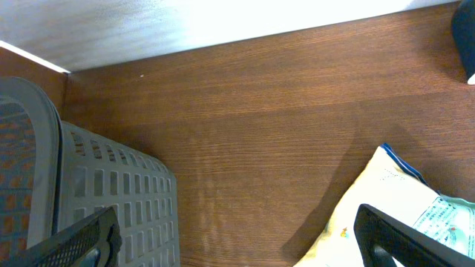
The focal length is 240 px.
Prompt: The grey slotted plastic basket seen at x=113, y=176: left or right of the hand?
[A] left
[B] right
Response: [A]

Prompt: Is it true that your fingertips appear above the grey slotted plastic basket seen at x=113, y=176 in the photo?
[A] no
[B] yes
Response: [A]

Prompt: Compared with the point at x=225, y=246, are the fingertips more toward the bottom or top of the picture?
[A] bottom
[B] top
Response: [B]

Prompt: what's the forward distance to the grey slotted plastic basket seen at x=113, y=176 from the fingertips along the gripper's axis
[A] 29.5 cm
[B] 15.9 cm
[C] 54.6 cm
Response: [B]

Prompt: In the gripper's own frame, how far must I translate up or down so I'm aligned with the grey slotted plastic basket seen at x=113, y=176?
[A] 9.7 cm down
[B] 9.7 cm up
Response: [A]

